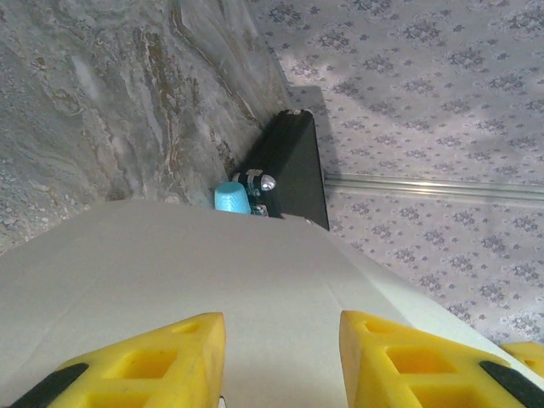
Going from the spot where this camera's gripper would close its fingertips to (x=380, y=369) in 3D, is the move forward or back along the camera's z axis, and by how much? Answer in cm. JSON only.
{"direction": "back", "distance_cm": 3.2}

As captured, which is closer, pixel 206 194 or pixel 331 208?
pixel 206 194

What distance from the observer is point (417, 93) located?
594mm

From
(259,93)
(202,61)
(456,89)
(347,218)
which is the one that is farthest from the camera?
(347,218)

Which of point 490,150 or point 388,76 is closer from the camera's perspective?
point 388,76

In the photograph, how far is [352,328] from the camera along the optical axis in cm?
7.8

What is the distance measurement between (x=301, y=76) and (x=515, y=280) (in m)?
0.661

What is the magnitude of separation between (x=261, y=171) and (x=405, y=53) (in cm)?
30.1

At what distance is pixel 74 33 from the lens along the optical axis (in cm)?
24.6

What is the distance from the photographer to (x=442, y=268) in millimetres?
812

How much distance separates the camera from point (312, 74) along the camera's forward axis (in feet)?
2.003

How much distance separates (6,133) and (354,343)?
247 mm

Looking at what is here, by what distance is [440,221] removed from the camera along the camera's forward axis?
85.5cm

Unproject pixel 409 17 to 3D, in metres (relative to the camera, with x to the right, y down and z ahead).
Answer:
(0.186, -0.262, 0.462)

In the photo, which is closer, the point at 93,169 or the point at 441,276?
the point at 93,169

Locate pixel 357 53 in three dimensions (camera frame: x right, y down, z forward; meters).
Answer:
(0.133, -0.247, 0.543)

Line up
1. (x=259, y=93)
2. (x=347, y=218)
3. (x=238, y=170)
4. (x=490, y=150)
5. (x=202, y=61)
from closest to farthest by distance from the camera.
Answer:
(x=202, y=61) → (x=238, y=170) → (x=259, y=93) → (x=490, y=150) → (x=347, y=218)

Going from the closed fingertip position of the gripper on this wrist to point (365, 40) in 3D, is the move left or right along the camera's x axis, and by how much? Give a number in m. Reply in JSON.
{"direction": "right", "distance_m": 0.137}

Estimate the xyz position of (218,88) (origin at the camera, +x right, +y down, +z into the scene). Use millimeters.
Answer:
(-73, -147, 422)

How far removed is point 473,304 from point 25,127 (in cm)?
87.1

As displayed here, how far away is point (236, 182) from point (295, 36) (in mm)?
269

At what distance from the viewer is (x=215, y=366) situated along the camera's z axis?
82 millimetres

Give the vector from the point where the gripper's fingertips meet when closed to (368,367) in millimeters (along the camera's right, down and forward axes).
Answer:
(17, -3, -28)

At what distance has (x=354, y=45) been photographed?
52.8cm

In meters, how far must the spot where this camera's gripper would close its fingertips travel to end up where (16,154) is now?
0.224

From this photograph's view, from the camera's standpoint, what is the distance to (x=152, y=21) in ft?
1.024

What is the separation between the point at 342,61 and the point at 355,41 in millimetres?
49
